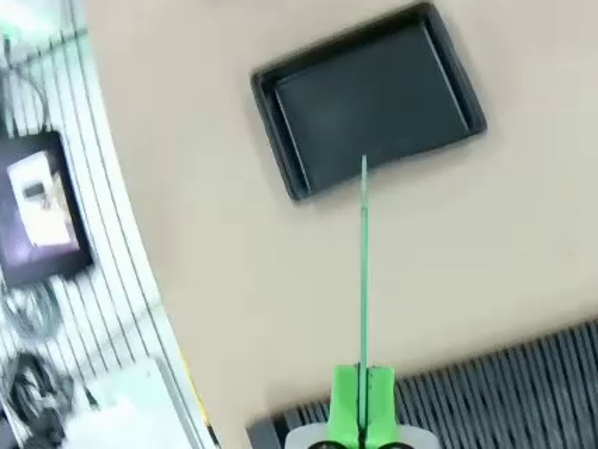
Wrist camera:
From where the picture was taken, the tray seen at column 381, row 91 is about 46.7cm away.
